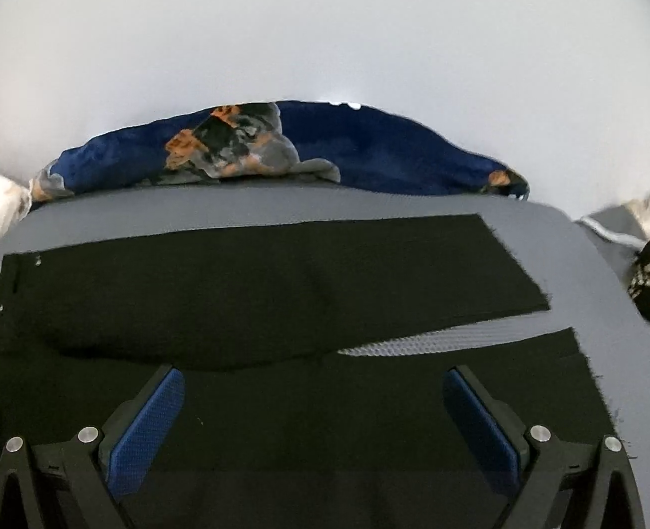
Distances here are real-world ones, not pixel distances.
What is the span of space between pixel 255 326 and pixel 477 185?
0.442m

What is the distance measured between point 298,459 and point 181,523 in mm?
98

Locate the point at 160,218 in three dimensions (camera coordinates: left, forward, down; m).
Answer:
(0.240, 0.406, -0.069)

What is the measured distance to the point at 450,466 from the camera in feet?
0.581

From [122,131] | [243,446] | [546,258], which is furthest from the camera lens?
[122,131]

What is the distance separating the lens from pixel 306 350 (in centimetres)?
25.4

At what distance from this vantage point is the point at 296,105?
0.447 m

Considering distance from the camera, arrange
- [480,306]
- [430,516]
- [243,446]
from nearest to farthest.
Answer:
[430,516] → [243,446] → [480,306]

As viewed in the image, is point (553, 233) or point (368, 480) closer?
point (368, 480)

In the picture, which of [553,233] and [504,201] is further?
[504,201]

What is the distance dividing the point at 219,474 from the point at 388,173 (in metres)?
0.441

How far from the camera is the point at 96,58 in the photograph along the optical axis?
1.256 feet

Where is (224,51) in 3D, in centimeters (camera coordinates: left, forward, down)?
(16.8, 42.1, -37.0)

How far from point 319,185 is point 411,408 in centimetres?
36.5

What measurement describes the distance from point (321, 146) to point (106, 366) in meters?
0.396

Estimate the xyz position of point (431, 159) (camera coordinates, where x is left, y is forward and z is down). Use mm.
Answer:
(-176, 469, -174)

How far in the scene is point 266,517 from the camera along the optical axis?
0.149 metres

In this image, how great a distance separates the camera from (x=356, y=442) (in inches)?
7.69

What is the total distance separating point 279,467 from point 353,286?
190 mm

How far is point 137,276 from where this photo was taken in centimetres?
30.2

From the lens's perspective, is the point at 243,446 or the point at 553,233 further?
the point at 553,233

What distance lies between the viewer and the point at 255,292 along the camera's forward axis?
301mm

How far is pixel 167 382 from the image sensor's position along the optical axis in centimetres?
9.4
